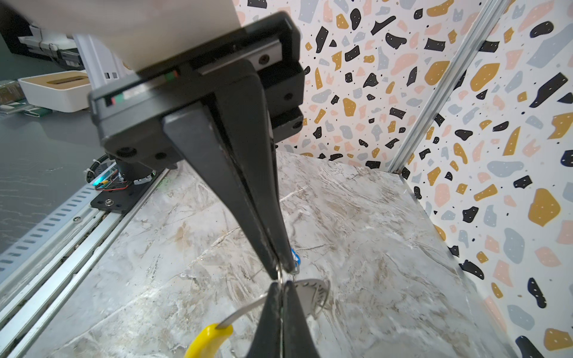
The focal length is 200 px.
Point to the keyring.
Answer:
(297, 258)

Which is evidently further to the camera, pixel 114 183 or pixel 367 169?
pixel 367 169

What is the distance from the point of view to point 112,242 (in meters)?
0.356

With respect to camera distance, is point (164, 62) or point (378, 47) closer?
point (164, 62)

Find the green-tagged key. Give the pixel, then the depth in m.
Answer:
[279, 276], 0.090 m

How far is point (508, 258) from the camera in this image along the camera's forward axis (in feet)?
1.316

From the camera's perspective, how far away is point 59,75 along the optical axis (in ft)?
2.059

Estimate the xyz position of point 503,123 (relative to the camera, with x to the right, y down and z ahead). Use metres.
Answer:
(0.498, -0.112, 0.451)

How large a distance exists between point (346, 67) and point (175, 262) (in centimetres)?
64.7

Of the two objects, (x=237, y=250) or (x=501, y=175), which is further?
(x=501, y=175)

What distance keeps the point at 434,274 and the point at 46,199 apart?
2.636ft

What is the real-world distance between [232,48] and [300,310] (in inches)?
4.30

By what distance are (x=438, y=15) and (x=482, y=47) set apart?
13.9cm

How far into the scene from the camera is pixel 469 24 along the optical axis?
1.740ft

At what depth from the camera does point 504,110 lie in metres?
0.453

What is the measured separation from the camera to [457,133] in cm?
55.7

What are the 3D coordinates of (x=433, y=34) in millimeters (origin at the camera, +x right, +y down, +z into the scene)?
(416, -366, 549)

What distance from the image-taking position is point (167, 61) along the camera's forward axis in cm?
9.0

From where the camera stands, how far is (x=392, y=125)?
2.277ft
